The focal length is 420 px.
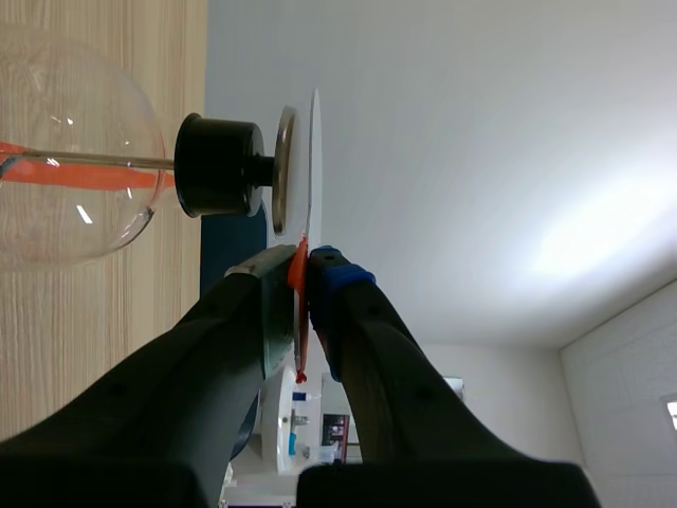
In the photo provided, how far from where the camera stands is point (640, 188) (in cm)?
144.8

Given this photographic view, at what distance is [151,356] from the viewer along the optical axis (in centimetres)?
6.8

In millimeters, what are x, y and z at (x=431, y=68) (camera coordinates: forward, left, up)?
(1101, -230, 490)

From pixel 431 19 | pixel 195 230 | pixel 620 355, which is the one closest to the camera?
pixel 195 230

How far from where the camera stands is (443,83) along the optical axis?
44.77 inches

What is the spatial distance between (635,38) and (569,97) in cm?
19.2

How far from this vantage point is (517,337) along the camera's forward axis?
8.336 ft

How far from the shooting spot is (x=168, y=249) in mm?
435

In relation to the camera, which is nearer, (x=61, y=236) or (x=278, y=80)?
(x=61, y=236)

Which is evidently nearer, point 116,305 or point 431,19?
point 116,305

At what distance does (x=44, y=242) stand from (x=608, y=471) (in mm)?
2801

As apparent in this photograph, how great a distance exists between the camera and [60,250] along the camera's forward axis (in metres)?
0.145

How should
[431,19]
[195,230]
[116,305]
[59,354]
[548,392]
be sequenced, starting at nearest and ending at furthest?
[59,354] → [116,305] → [195,230] → [431,19] → [548,392]

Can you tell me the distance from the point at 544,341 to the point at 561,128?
5.706ft

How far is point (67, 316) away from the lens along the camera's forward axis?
26.6cm

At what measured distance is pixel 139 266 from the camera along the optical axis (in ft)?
1.204

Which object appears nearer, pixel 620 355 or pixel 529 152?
pixel 529 152

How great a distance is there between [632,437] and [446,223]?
1543mm

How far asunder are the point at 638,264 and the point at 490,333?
0.927m

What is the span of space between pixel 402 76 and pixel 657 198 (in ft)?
3.530

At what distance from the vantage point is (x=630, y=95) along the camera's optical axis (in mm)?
1150

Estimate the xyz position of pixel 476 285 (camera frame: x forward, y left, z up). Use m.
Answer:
(2.037, -0.647, -0.166)

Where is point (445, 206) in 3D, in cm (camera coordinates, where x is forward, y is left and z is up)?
(157.3, -38.2, 16.9)
